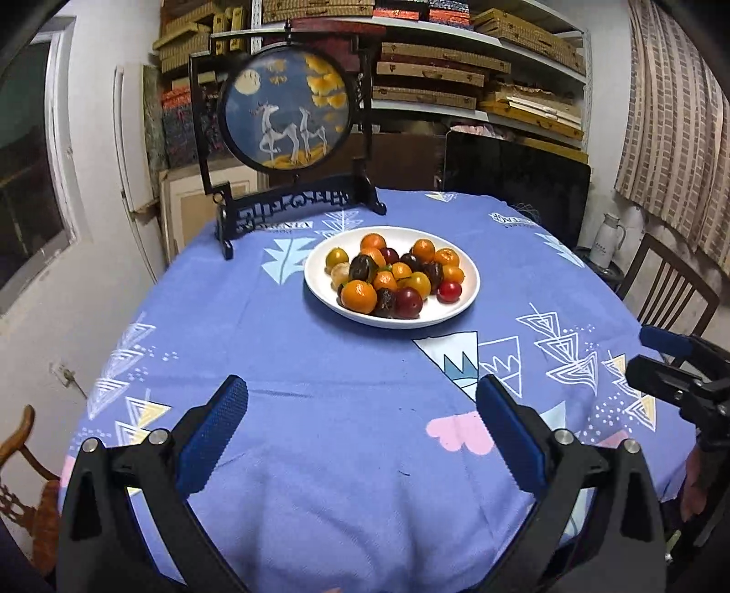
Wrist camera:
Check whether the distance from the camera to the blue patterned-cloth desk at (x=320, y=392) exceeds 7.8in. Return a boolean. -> true
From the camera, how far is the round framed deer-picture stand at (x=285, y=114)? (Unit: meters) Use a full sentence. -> From the lens, the round framed deer-picture stand at (x=285, y=114) is about 0.478m away.
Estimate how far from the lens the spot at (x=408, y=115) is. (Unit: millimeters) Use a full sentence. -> From where the picture was taken, the spot at (x=408, y=115) is about 1208mm away.
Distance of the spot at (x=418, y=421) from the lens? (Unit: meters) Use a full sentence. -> In camera coordinates, the spot at (x=418, y=421) has a depth of 0.247m.
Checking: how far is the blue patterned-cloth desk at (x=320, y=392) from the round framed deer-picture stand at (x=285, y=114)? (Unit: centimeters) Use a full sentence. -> The direct distance between the blue patterned-cloth desk at (x=320, y=392) and the round framed deer-picture stand at (x=285, y=114) works out to 53.7cm.
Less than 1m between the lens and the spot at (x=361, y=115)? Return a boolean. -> true
